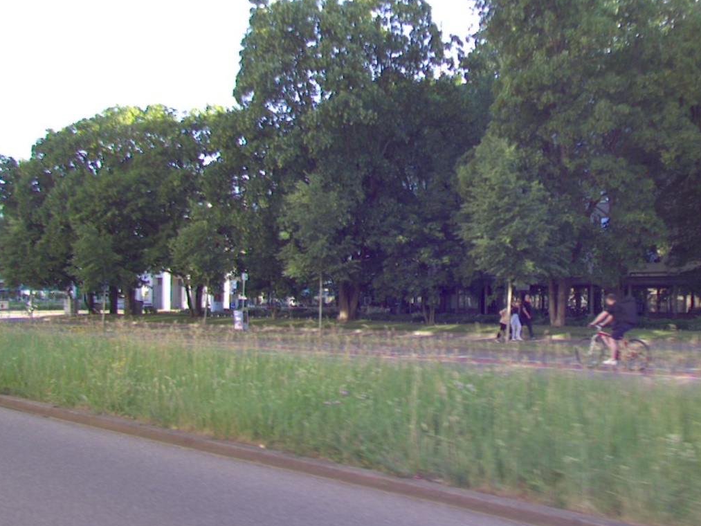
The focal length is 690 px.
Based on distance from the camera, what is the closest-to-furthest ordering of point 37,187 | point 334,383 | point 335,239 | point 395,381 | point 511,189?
point 395,381
point 334,383
point 511,189
point 335,239
point 37,187

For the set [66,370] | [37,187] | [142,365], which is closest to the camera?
[66,370]

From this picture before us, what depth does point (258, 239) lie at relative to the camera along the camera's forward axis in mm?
36252

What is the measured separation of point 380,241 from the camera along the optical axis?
34746 mm

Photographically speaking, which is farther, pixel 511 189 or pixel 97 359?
pixel 511 189

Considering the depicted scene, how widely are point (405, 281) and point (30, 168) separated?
34073 millimetres

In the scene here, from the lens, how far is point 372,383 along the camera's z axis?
26.3ft

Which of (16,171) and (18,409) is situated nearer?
(18,409)

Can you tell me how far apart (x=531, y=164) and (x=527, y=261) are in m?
4.83

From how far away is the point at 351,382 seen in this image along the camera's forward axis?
792 centimetres

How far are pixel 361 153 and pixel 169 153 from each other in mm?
15250

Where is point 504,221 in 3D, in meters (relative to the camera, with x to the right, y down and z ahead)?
(5.30, -1.39, 23.40)

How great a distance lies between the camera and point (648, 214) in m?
26.5

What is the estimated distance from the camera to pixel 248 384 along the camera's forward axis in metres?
8.35

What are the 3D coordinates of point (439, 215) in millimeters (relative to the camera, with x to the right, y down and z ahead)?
(4559, -2342, 35083)

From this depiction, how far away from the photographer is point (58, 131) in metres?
59.5

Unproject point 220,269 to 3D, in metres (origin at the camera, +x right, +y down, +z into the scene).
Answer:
(-6.65, 0.34, 36.96)

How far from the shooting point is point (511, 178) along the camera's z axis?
23254mm

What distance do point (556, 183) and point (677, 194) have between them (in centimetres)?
2357

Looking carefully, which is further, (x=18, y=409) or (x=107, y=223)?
(x=107, y=223)

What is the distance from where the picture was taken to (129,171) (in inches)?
2061

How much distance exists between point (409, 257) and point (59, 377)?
2524 cm

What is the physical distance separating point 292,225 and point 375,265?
693 cm
